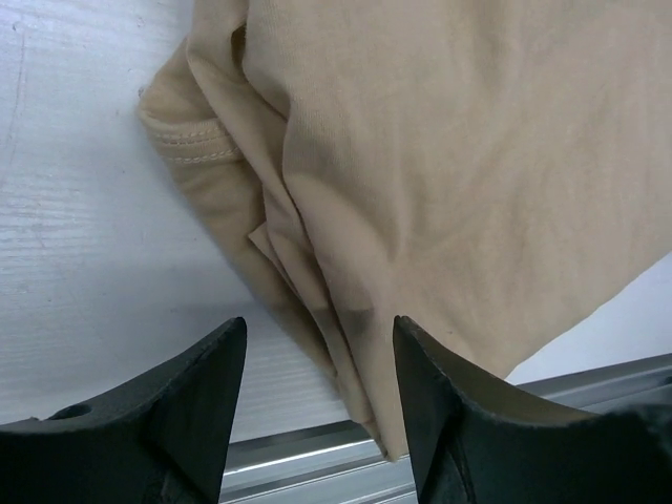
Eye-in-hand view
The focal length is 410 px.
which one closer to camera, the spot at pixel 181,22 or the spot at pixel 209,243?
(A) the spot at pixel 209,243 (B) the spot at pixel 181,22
B
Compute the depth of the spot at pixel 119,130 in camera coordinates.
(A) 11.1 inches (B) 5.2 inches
B
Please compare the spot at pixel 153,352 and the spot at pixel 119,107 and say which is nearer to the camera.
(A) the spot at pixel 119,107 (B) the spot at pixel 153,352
A
